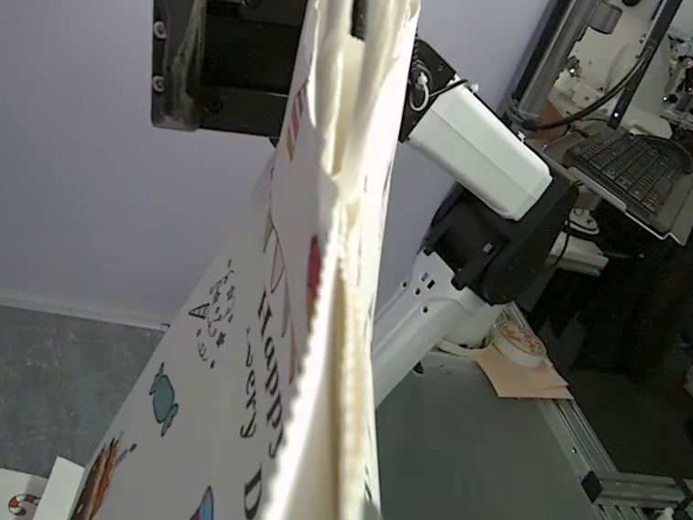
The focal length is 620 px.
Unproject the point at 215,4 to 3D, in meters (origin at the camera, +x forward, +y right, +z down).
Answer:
(0.229, -0.051, -0.094)

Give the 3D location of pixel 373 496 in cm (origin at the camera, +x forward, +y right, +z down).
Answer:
(10.6, 0.4, 3.6)

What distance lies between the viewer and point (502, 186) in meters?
0.498

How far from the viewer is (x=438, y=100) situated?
397mm

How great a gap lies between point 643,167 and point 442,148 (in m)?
0.546

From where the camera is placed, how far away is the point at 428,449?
86.1cm

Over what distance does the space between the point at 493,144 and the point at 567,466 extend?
626 millimetres

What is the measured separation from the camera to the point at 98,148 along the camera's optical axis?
0.715 meters

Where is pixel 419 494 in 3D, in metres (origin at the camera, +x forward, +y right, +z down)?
(0.797, 0.086, 0.264)

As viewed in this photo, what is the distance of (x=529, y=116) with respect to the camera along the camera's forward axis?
0.806 m

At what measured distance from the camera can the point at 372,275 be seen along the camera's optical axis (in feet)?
0.397

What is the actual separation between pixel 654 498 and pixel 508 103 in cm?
56.1

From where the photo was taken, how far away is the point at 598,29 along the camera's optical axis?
765 millimetres

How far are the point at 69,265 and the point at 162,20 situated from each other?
2.139 ft

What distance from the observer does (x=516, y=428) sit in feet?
3.161

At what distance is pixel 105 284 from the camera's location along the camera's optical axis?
81.2 centimetres

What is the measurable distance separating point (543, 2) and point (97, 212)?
23.95 inches
